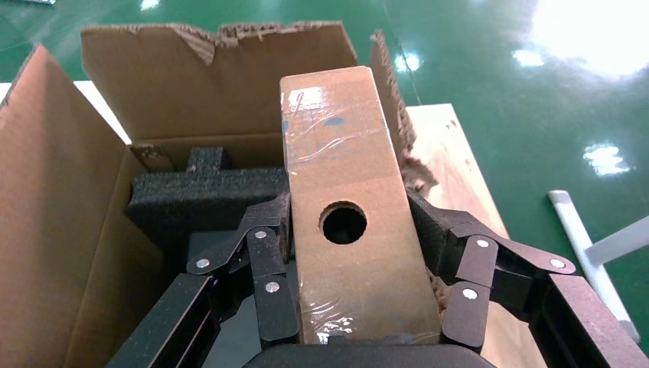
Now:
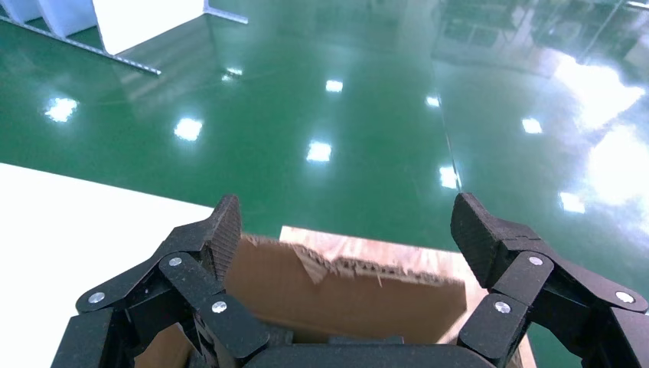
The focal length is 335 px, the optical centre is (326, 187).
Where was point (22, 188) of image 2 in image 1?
out of view
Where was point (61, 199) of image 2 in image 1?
out of view
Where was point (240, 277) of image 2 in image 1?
[142, 85]
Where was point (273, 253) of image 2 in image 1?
[156, 39]
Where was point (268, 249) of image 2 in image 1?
[149, 35]
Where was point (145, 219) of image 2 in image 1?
hidden
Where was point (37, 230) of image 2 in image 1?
out of view
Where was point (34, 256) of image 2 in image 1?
out of view
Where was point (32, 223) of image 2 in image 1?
out of view
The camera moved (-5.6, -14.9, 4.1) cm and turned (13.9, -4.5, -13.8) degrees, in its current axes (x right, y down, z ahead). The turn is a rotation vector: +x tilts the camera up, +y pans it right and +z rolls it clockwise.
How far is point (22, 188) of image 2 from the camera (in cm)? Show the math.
Same point in image 1: out of view, so can't triangulate
Depth by eye ~ 47.6 cm
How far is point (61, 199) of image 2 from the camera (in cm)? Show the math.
Same point in image 1: out of view, so can't triangulate
Depth by eye ~ 47.2 cm
